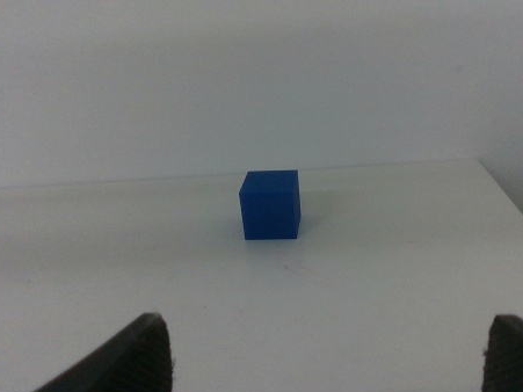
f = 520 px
Given the gripper's current pointing direction, how far ahead of the fingertips is the blue cube, in millimetres? Number only. 345
The blue cube, relative to the gripper: left side or right side? left
